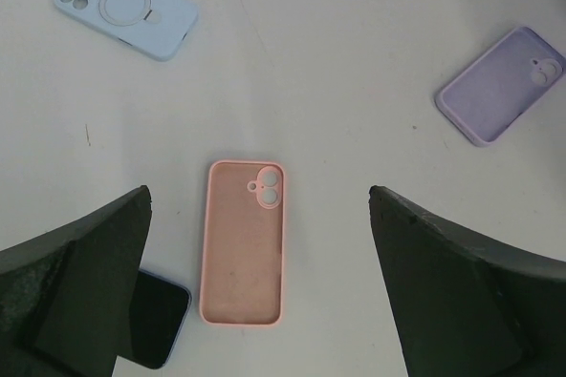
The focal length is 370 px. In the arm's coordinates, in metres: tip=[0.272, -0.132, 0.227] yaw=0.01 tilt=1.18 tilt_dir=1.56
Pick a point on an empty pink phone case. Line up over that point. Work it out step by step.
Empty pink phone case: pixel (243, 244)
Where the gripper would land: (253, 235)
Gap right in the picture ≈ -0.010 m
Gap up in the picture ≈ -0.009 m
Picture right, in the arm's axes = (cos(yaw), sin(yaw)) = (cos(0.01), sin(0.01)) = (1.000, 0.010)
Picture up, in the arm's axes = (-sin(yaw), cos(yaw)) = (-0.010, 1.000)
Move = gap right × picture right + gap up × picture up = -0.010 × (1.000, 0.010) + (-0.009) × (-0.010, 1.000) = (-0.010, -0.009) m
New position = tip + move = (0.272, -0.132) + (-0.010, -0.009) = (0.262, -0.141) m
Length of the move = √((-0.010)² + (-0.009)²) = 0.013 m
Lined up before moving (within 0.02 m)? 0.013 < 0.02, so yes
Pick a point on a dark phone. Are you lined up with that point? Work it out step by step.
Dark phone: pixel (150, 321)
Where the gripper would land: (253, 235)
Gap right in the picture ≈ -0.092 m
Gap up in the picture ≈ -0.074 m
Picture right, in the arm's axes = (cos(yaw), sin(yaw)) = (cos(0.01), sin(0.01)) = (1.000, 0.010)
Picture up, in the arm's axes = (-sin(yaw), cos(yaw)) = (-0.010, 1.000)
Move = gap right × picture right + gap up × picture up = -0.092 × (1.000, 0.010) + (-0.074) × (-0.010, 1.000) = (-0.091, -0.075) m
New position = tip + move = (0.272, -0.132) + (-0.091, -0.075) = (0.181, -0.207) m
Length of the move = √((-0.091)² + (-0.075)²) = 0.118 m
Lined up (within 0.02 m)? 0.118 ≥ 0.02, so no
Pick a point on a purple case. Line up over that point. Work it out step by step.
Purple case: pixel (501, 84)
Where the gripper would land: (253, 235)
Gap right in the picture ≈ 0.270 m
Gap up in the picture ≈ 0.159 m
Picture right, in the arm's axes = (cos(yaw), sin(yaw)) = (cos(0.01), sin(0.01)) = (1.000, 0.010)
Picture up, in the arm's axes = (-sin(yaw), cos(yaw)) = (-0.010, 1.000)
Move = gap right × picture right + gap up × picture up = 0.270 × (1.000, 0.010) + 0.159 × (-0.010, 1.000) = (0.268, 0.162) m
New position = tip + move = (0.272, -0.132) + (0.268, 0.162) = (0.540, 0.030) m
Length of the move = √(0.268² + 0.162²) = 0.313 m
Lined up before moving (within 0.02 m)? 0.313 ≥ 0.02, so no
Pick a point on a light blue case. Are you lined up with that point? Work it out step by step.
Light blue case: pixel (124, 7)
Where the gripper would land: (253, 235)
Gap right in the picture ≈ -0.143 m
Gap up in the picture ≈ 0.243 m
Picture right, in the arm's axes = (cos(yaw), sin(yaw)) = (cos(0.01), sin(0.01)) = (1.000, 0.010)
Picture up, in the arm's axes = (-sin(yaw), cos(yaw)) = (-0.010, 1.000)
Move = gap right × picture right + gap up × picture up = -0.143 × (1.000, 0.010) + 0.243 × (-0.010, 1.000) = (-0.145, 0.242) m
New position = tip + move = (0.272, -0.132) + (-0.145, 0.242) = (0.127, 0.110) m
Length of the move = √((-0.145)² + 0.242²) = 0.282 m
Lined up (within 0.02 m)? 0.282 ≥ 0.02, so no
